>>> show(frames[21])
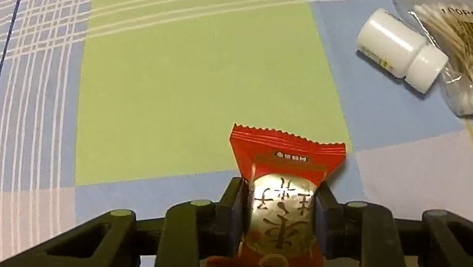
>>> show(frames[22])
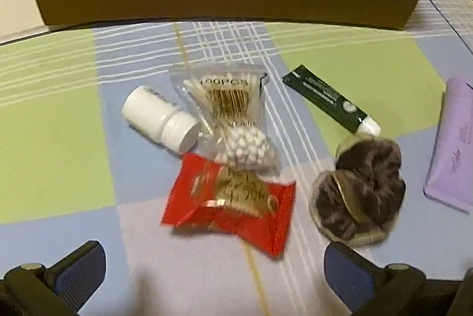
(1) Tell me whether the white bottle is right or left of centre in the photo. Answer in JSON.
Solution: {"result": "left"}
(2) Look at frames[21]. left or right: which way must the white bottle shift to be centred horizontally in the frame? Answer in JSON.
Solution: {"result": "left"}
